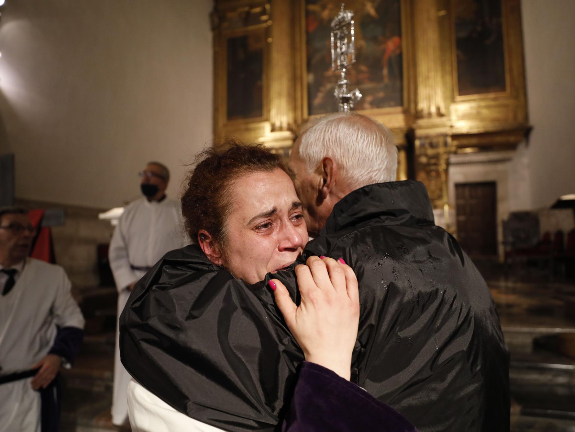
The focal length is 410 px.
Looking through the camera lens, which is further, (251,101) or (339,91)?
(251,101)

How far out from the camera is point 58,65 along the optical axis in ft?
18.2

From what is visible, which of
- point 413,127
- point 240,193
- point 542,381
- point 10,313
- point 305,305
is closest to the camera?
point 305,305

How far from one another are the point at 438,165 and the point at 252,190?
944 cm

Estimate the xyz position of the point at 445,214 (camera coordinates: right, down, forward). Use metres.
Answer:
(3.46, -0.03, 9.09)

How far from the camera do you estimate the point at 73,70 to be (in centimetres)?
588

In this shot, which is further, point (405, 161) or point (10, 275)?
point (405, 161)

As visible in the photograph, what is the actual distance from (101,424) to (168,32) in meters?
8.48

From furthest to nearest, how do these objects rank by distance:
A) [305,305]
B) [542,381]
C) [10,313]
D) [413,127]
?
[413,127] > [542,381] > [10,313] > [305,305]

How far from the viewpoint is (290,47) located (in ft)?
37.8

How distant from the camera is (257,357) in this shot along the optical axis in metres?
0.85

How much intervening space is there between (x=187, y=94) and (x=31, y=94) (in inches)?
222

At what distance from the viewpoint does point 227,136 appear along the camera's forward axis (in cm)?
149

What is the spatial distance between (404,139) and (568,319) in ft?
22.6

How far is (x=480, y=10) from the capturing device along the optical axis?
35.2 feet

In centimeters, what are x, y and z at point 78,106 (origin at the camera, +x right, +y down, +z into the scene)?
(-309, -162, 594)

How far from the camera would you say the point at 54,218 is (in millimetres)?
3047

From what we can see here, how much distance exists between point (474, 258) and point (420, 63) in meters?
5.15

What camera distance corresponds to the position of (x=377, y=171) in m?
1.38

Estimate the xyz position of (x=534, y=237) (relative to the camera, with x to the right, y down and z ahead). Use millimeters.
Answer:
(4738, 411, 8017)

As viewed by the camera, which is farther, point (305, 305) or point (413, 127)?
point (413, 127)

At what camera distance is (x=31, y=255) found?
3239mm

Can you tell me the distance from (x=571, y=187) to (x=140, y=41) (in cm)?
877
